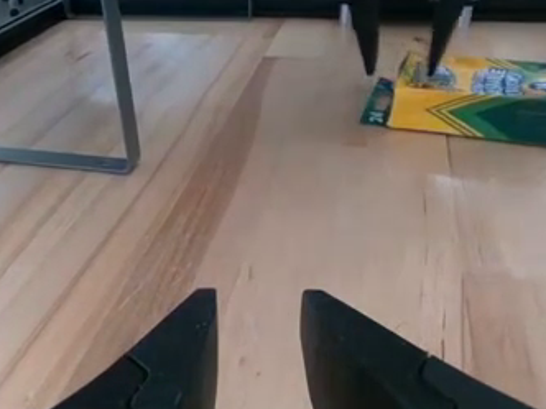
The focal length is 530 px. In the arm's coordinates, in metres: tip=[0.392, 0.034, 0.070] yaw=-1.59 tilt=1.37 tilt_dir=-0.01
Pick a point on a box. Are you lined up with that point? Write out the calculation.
Box: at (472, 96)
Going straight down, the gripper lands: below the image
Error right in the image ≈ 0.138 m
Error up in the image ≈ 0.219 m
Image right, in the arm's axes = (cos(yaw), sin(yaw)) = (cos(-1.59), sin(-1.59)) = (-0.019, -1.000)
Image up, in the arm's axes = (-sin(yaw), cos(yaw)) = (1.000, -0.019)
Move = error right × image right + error up × image up = 0.138 × (-0.019, -1.000) + 0.219 × (1.000, -0.019) = (0.216, -0.142) m
Goal = tip + move = (0.392, 0.034) + (0.216, -0.142) = (0.608, -0.108) m
Length of the move = √(0.216² + (-0.142)²) = 0.258 m
Lined up (within 0.02 m)? 0.258 ≥ 0.02, so no
